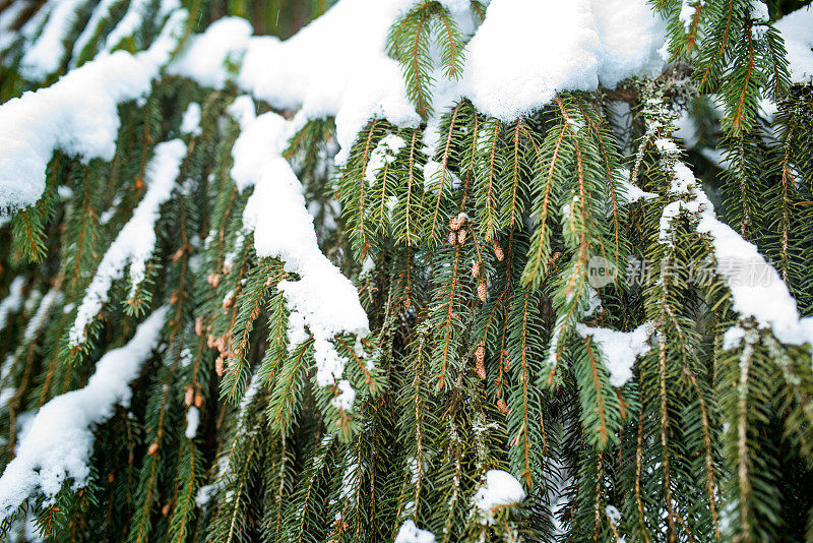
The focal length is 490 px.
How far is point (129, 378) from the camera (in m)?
0.804
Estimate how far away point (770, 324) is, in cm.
47.1
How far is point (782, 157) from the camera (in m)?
0.584
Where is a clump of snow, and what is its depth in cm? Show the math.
Position in the image: (292, 235)
Edges: (241, 97), (342, 371)
Apparent size = √((342 − 241)² + (371 − 97)²) = 292 px
Physical size ≈ 38.0 cm
Depth = focal length × physical size ÷ apparent size = 490 × 38.0 ÷ 292 = 63.8 cm
